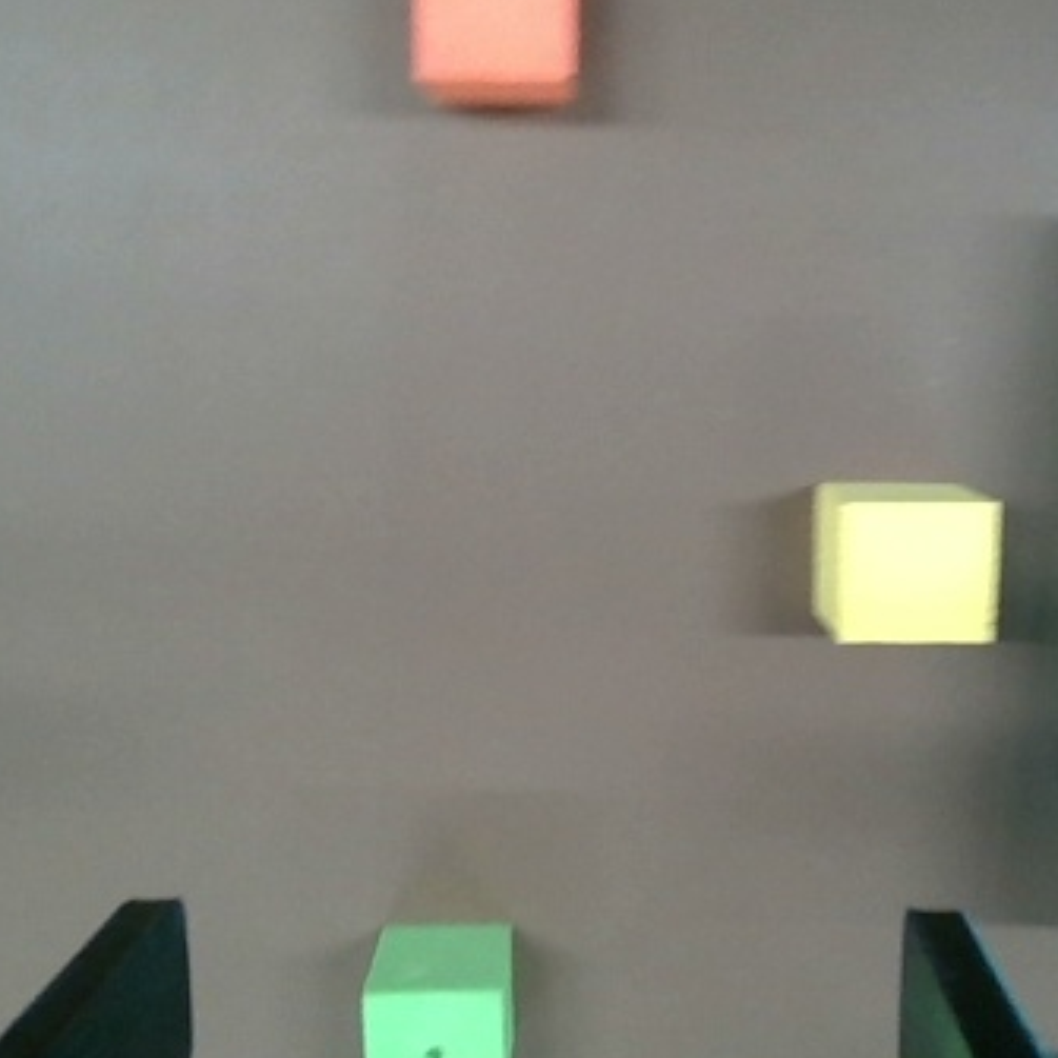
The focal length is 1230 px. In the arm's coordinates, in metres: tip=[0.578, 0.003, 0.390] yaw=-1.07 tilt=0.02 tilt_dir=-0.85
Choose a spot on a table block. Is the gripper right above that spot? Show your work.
Table block: pixel (443, 977)
Spot straight below the gripper: (583, 527)
Error right in the picture ≈ -0.065 m
Error up in the picture ≈ -0.194 m
Picture right, in the arm's axes = (cos(yaw), sin(yaw)) = (cos(-1.07), sin(-1.07)) = (0.480, -0.877)
Picture up, in the arm's axes = (-sin(yaw), cos(yaw)) = (0.877, 0.480)
Move = error right × picture right + error up × picture up = -0.065 × (0.480, -0.877) + (-0.194) × (0.877, 0.480) = (-0.201, -0.036) m
New position = tip + move = (0.578, 0.003) + (-0.201, -0.036) = (0.377, -0.033) m
Distance to move = √((-0.201)² + (-0.036)²) = 0.204 m
Lined up (within 0.02 m)? 0.204 ≥ 0.02, so no
